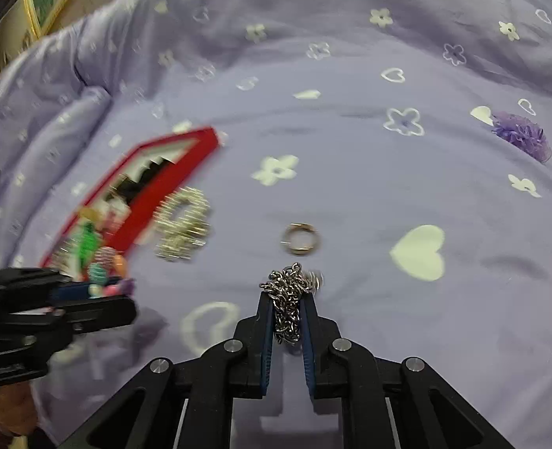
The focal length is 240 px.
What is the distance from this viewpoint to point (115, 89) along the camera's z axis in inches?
22.66

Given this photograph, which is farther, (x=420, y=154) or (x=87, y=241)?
(x=87, y=241)

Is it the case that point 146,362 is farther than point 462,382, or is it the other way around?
point 146,362

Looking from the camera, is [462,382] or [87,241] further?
[87,241]

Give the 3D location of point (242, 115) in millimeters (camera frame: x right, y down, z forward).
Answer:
(-49, -159, 324)

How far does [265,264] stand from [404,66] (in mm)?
364

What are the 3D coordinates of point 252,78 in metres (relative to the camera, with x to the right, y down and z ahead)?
(-0.043, -0.260, 0.376)

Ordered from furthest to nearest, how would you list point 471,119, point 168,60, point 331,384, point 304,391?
1. point 168,60
2. point 471,119
3. point 304,391
4. point 331,384

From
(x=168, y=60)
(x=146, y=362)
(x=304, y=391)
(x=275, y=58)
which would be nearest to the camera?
(x=304, y=391)

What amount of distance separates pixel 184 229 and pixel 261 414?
15.5cm

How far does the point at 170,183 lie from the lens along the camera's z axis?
24.3 cm

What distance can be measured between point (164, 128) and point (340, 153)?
0.375 m

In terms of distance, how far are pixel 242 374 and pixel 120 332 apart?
13.8cm

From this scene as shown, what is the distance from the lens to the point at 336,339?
0.261 ft

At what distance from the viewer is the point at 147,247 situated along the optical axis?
20.5 cm

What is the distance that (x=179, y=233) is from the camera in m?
0.197

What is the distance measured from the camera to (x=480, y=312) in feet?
0.303

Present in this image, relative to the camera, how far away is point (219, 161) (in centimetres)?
26.8

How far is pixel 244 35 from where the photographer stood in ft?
1.242

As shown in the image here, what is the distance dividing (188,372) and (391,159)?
0.208 meters

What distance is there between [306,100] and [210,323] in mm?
281

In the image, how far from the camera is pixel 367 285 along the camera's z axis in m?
0.131

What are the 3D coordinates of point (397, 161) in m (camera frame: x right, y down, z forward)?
(0.104, -0.056, 0.184)
